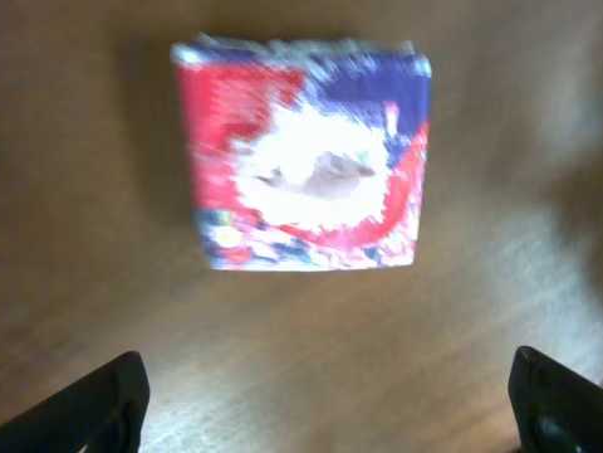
Does the spot at (x=278, y=195) appear closer to the camera than the spot at (x=116, y=218) in this picture? Answer yes or no.
Yes
distance camera the spot at (x=523, y=48)
~263 millimetres
Depth of the spot at (x=320, y=59) from the viewer?
~210 millimetres
